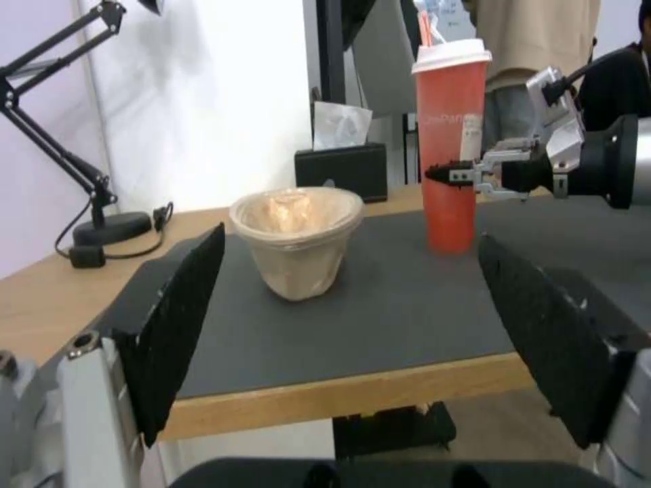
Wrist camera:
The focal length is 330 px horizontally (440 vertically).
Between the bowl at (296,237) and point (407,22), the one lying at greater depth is point (407,22).
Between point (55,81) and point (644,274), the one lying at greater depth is point (55,81).
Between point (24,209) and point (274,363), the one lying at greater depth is point (24,209).
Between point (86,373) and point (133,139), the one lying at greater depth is point (133,139).
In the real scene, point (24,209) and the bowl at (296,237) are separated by 37 inches, point to point.
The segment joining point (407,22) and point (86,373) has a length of 80 inches.
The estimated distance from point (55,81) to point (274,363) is 35 inches.
